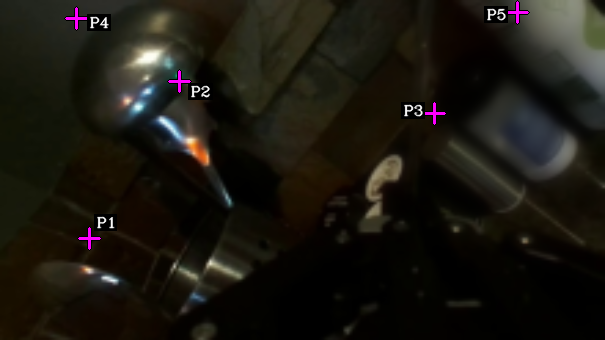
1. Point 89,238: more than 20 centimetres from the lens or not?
yes
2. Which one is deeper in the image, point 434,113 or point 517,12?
Point 434,113 is the farther one.
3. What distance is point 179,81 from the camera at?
It's 23.6 centimetres away.
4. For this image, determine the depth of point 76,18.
It's about 29.6 centimetres away.
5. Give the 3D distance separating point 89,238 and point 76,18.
~17.0 centimetres
